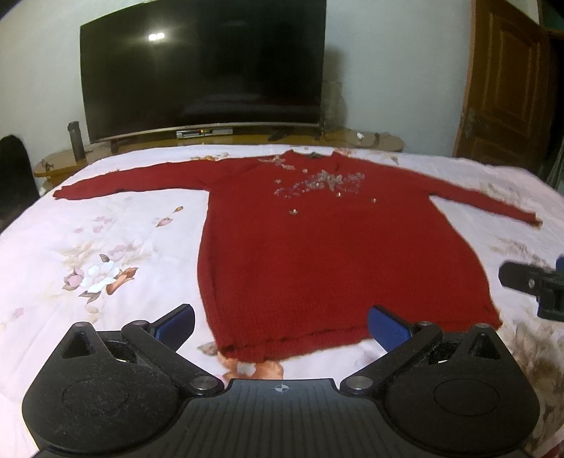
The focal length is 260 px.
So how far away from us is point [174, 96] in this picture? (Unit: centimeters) Roughly 97.6 cm.
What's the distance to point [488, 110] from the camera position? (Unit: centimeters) Roughly 117.0 cm.
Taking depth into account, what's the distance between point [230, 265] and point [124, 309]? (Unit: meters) Roughly 0.137 m.
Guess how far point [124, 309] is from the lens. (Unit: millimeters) Roughly 249 mm.
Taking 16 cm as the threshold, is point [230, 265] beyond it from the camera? Yes.
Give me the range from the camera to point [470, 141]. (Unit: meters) Roughly 1.328 m.
